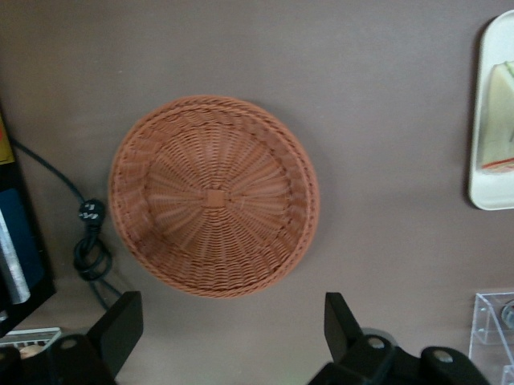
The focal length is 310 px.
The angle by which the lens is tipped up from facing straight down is 16 degrees.
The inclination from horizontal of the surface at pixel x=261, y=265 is 56 degrees.
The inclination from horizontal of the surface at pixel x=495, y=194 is 2 degrees.
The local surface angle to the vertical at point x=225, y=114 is 26 degrees.
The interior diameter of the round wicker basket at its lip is 27.5 centimetres.
